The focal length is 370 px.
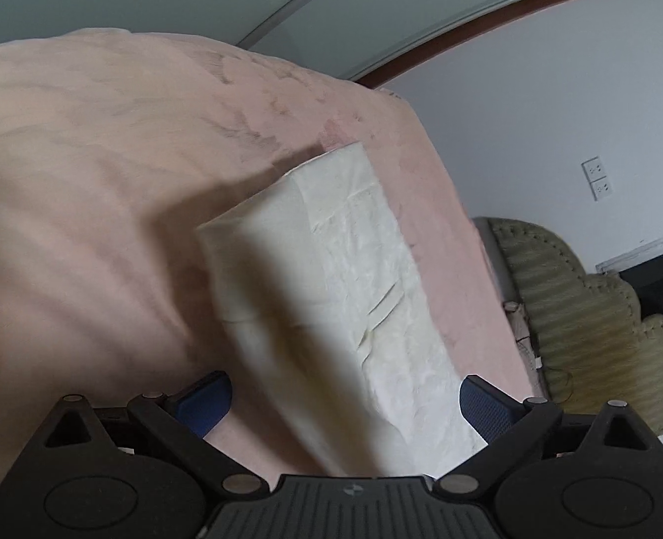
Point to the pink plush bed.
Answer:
[84, 180]

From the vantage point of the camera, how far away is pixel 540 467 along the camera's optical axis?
0.058m

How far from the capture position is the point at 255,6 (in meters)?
0.545

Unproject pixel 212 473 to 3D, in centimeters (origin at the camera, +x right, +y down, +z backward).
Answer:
(-2.5, 4.1, -6.4)

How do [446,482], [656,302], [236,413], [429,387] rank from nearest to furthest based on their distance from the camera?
[446,482] → [236,413] → [429,387] → [656,302]

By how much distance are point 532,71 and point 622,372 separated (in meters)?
1.328

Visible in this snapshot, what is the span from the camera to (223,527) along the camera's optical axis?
0.048 m

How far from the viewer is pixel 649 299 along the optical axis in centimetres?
118.9

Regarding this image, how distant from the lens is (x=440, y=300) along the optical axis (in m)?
0.407

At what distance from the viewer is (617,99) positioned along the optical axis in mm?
989

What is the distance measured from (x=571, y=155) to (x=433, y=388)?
4.347 feet

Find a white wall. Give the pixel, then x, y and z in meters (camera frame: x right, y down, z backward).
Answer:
(580, 81), at (0.916, -0.732, -1.032)

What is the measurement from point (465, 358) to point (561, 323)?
118.9cm

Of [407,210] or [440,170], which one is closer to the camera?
[407,210]

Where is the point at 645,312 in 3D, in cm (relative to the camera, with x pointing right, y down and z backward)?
(140.1, 16.9, -121.0)

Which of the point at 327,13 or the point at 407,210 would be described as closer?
the point at 407,210

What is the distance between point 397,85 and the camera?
52.15 inches

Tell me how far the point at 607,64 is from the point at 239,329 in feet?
5.171

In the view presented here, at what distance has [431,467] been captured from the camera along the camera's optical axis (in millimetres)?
229
